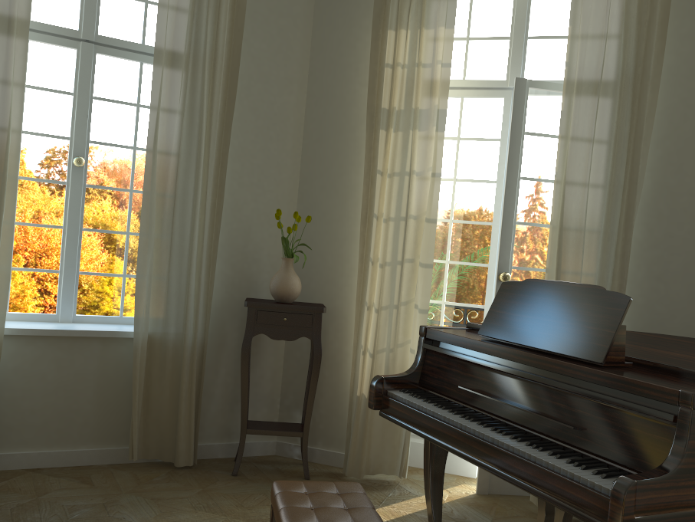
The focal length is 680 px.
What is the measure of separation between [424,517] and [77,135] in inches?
127

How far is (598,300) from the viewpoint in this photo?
2533 mm

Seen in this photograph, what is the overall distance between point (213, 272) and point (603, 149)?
8.29 ft

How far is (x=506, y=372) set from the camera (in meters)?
2.75

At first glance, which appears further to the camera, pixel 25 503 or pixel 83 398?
pixel 83 398

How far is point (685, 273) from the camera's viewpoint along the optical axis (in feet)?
13.2

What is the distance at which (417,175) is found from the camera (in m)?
4.38

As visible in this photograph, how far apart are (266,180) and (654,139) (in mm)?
2495

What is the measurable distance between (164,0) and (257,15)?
2.23 feet

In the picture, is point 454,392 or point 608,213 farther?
point 608,213

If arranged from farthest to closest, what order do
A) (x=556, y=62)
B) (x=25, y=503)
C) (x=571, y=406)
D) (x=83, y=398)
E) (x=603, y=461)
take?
1. (x=556, y=62)
2. (x=83, y=398)
3. (x=25, y=503)
4. (x=571, y=406)
5. (x=603, y=461)

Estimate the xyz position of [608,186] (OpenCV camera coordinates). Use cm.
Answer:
(156, -44, 405)

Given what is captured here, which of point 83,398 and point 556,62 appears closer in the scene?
point 83,398

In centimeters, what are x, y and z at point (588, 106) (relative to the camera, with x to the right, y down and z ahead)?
(144, -92, 406)

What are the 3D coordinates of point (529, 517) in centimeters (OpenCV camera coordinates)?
(109, 153, 403)

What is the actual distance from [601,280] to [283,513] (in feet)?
8.36

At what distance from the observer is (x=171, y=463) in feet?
14.6

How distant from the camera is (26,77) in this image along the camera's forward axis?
433 cm

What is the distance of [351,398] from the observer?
4509mm

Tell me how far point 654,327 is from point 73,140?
3.84m

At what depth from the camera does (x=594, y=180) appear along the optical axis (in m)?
4.04

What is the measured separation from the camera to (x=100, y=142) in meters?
4.53

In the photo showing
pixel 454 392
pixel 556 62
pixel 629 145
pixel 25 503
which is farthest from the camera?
pixel 556 62
